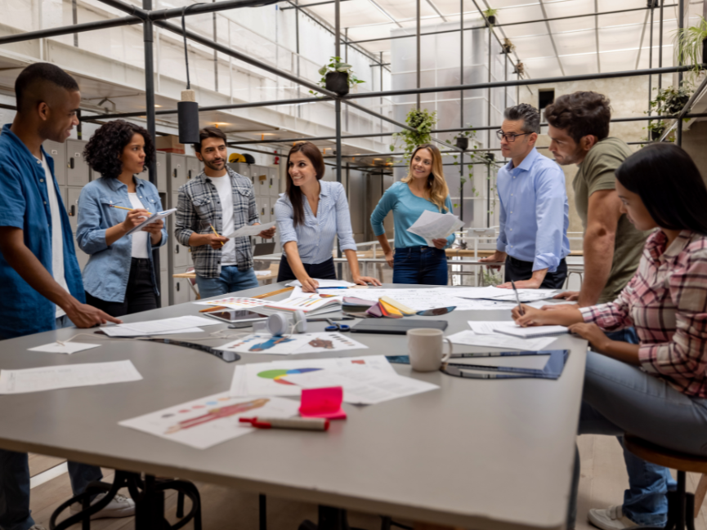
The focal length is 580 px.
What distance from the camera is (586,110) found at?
7.60 feet

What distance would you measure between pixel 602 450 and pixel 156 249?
2.44 meters

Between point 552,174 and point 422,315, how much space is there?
1.33 m

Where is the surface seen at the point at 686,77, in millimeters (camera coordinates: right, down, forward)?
(3166, -1786, 5581)

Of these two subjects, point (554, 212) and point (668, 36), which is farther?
point (668, 36)

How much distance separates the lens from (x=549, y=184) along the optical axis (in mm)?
3003

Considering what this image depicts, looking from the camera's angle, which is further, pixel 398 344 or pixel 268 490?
pixel 398 344

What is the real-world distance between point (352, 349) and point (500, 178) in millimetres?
2123

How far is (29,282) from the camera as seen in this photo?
1.84 meters

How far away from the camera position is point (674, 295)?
1.51 m

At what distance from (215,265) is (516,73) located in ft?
40.2

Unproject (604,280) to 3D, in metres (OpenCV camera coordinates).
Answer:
(0.94, 0.06, 2.19)

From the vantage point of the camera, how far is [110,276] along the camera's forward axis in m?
2.59

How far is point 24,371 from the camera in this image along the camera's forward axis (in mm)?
1386

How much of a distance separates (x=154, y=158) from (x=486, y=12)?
25.8 ft

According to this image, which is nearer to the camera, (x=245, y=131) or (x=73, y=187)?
(x=73, y=187)

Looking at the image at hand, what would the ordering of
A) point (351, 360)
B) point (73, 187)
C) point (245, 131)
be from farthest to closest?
point (245, 131), point (73, 187), point (351, 360)

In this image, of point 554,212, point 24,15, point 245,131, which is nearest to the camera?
point 554,212

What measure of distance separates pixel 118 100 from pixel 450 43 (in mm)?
6362

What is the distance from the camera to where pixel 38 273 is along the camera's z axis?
182cm

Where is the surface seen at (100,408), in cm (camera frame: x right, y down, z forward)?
(-50, 28, 114)

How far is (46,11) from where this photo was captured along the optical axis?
18.6 feet

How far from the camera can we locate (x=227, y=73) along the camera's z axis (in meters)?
9.11
